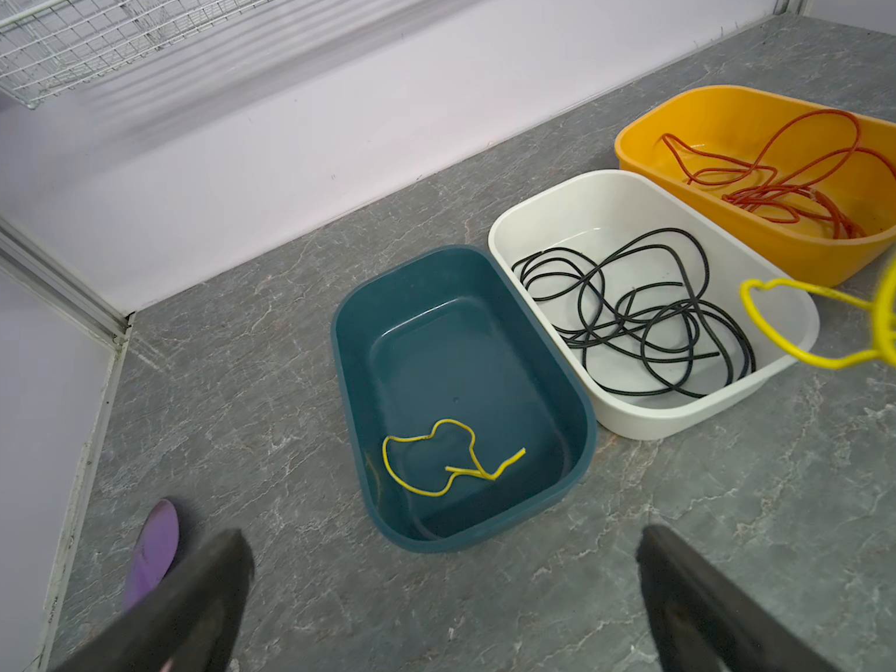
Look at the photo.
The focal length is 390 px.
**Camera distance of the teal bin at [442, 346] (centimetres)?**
approximately 40.1 cm

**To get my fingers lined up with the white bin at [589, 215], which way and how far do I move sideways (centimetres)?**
17.2 cm right

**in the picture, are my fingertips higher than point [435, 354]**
no

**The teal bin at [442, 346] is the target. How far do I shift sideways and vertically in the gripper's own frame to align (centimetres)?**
1.1 cm right; 10.5 cm down

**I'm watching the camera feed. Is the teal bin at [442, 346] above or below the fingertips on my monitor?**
above

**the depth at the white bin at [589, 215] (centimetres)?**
approximately 42.7 cm

